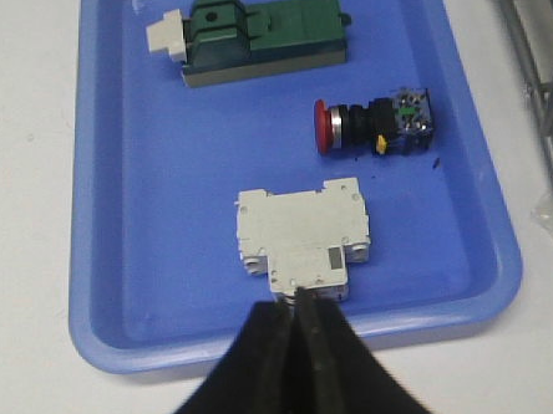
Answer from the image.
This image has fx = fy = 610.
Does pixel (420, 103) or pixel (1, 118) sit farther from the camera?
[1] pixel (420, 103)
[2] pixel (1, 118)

2

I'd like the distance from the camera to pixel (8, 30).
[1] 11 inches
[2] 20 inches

2

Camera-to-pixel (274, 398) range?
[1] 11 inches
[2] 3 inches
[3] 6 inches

2

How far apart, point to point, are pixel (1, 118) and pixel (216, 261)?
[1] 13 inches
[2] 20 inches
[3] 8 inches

3

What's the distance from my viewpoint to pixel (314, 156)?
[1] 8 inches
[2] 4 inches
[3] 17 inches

3

